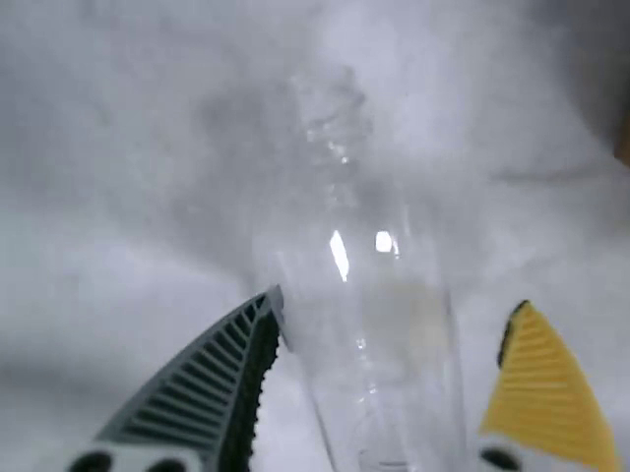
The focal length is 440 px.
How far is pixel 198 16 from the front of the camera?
101 mm

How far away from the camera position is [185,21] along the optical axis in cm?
10.2

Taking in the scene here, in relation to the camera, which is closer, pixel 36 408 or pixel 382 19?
pixel 382 19

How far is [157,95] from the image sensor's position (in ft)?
0.36

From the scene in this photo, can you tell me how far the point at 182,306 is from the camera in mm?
137

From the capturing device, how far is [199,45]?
104 millimetres

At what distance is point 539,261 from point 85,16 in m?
0.14

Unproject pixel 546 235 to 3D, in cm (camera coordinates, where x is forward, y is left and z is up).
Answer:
(12.9, -6.6, 0.0)

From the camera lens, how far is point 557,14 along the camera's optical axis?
10.2 centimetres

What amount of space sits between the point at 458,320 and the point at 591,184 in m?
0.05

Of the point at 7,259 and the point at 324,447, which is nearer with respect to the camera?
the point at 7,259

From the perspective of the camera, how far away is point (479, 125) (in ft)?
0.37

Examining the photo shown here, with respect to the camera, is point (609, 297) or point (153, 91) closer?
point (153, 91)

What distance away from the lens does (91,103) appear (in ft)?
0.36

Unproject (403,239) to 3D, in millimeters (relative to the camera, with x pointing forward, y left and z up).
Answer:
(127, -25, -1)

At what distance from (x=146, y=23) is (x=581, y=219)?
0.12 m

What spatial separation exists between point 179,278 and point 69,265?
0.103ft

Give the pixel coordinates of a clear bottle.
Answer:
(374,325)
